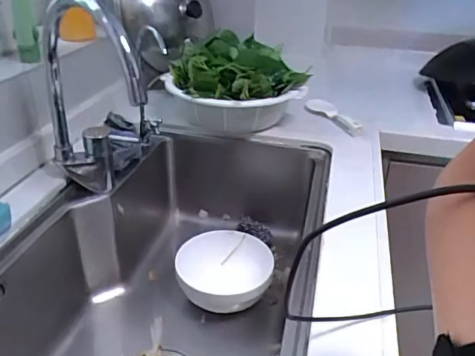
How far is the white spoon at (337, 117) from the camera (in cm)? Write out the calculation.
Opposite edges: (307, 100), (361, 131)
Actual size across the line of sight ~ 14.0 cm
Size in pixels = sqrt((361 - 307)**2 + (131 - 100)**2) = 62 px
Focal length ~ 460 px
Depth = focal length * actual size / size in pixels = 460 * 14.0 / 62 = 103.9 cm
